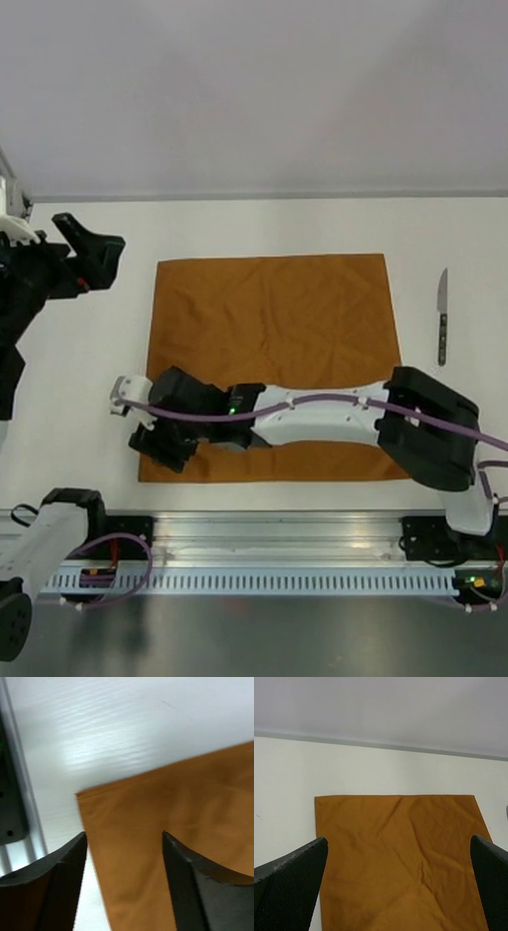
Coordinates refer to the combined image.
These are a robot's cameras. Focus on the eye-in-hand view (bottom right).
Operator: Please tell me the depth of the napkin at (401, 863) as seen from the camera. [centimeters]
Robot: 57.0
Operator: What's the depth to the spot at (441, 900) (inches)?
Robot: 21.7
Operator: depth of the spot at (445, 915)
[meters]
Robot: 0.539
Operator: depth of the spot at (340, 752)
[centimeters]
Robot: 69.0
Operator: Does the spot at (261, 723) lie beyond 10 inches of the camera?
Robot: Yes.
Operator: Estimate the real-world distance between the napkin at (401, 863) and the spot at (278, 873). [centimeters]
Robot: 50.1
